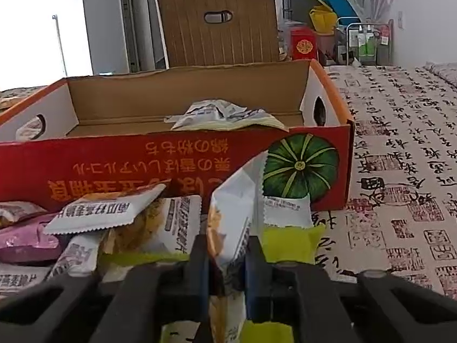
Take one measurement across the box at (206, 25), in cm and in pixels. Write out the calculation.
True span ≈ 38.0 cm
Endpoints: (161, 29), (276, 21)
Span in the image = √((276 - 161)² + (29 - 21)²) = 115 px
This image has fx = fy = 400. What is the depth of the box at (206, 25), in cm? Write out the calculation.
Distance = focal length · true span / span in the image = 400 · 38.0 / 115 = 132.2 cm
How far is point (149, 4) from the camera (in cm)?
408.0
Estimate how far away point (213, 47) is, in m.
1.283
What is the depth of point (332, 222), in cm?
28.8
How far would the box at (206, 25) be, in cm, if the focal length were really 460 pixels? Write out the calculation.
Distance = focal length · true span / span in the image = 460 · 38.0 / 115 = 152.0 cm
